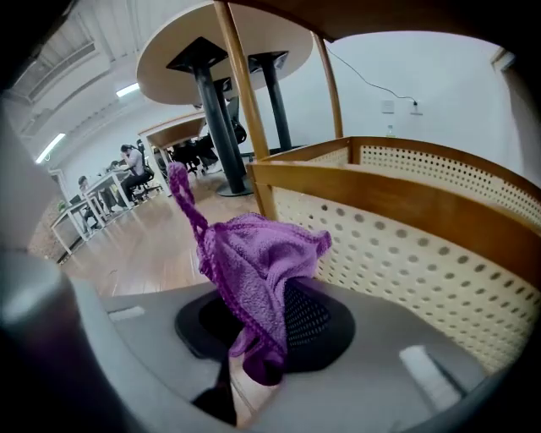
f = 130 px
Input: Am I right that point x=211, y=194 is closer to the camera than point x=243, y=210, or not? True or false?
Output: false
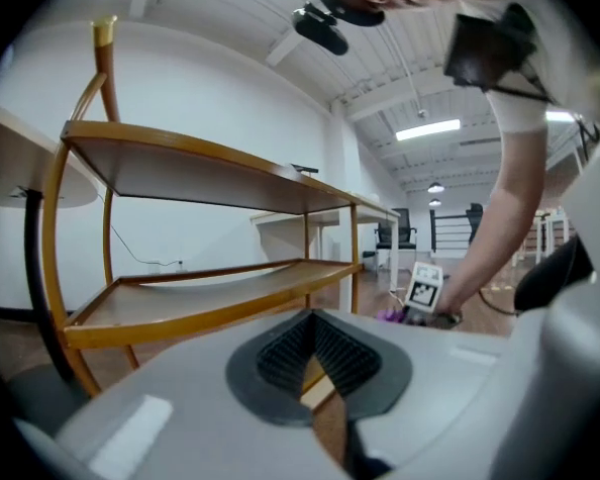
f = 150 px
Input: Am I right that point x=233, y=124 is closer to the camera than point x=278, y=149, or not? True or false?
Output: true
